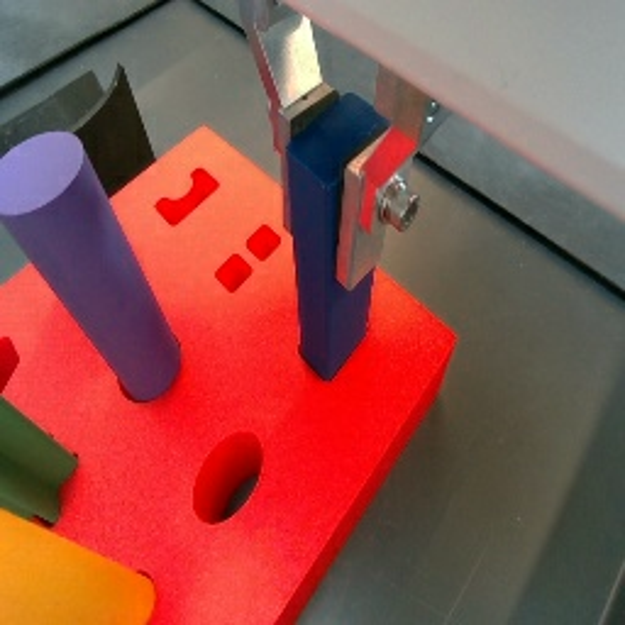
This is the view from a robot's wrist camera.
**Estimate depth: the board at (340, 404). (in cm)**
From the viewpoint of this photo, the board at (340, 404) is 19.0cm away.

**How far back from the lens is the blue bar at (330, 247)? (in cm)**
Seen from the camera, the blue bar at (330, 247) lies at a depth of 13.5cm.

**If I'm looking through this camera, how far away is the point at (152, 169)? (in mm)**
From where the picture was taken, the point at (152, 169) is about 282mm away.

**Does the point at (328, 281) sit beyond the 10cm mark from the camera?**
Yes.

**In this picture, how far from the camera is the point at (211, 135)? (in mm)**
The point at (211, 135) sits 294mm from the camera.

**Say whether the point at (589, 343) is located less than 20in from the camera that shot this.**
Yes.

